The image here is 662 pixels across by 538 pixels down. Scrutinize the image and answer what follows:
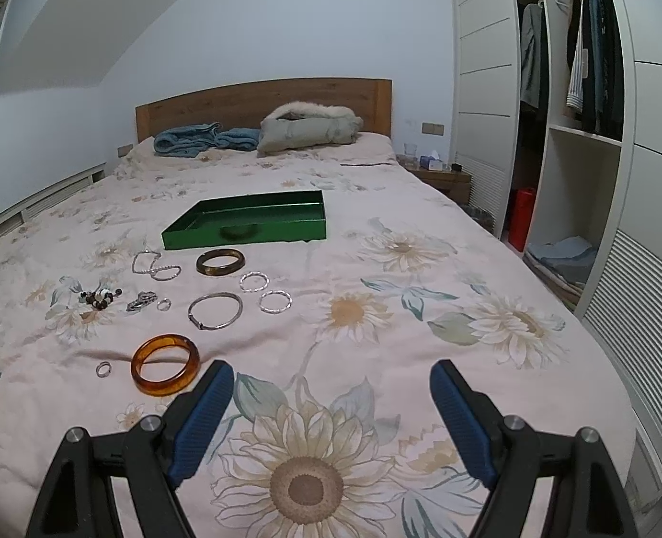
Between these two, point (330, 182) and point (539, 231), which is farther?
point (539, 231)

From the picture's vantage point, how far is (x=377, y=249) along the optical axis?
450mm

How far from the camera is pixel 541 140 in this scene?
1.13m

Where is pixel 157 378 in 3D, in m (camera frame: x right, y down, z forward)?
(-0.167, 0.103, 0.234)

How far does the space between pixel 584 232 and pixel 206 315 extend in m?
1.79

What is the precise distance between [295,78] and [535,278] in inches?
73.00

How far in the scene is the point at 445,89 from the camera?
1686 mm

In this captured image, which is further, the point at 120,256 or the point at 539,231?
the point at 539,231

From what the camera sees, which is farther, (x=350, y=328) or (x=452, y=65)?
(x=452, y=65)

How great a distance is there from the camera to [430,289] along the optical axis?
351 mm

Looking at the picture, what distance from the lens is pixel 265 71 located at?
5.291ft

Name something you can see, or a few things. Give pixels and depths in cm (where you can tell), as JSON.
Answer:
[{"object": "open wardrobe", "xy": [576, 151]}, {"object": "small silver ring", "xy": [103, 369]}, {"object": "silver bangle", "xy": [215, 311]}, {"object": "bead bracelet", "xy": [99, 297]}, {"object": "dark brown bangle", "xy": [220, 262]}, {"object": "green tray", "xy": [245, 234], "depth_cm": 47.7}]

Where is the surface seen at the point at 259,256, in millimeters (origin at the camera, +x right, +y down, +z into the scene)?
(-109, -19, 443)

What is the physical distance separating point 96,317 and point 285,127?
4.418 ft

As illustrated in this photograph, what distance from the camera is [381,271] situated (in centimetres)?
39.3

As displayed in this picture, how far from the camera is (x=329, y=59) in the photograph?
1.59 m

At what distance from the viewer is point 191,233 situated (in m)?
0.47

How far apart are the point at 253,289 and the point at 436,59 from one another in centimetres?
209.5
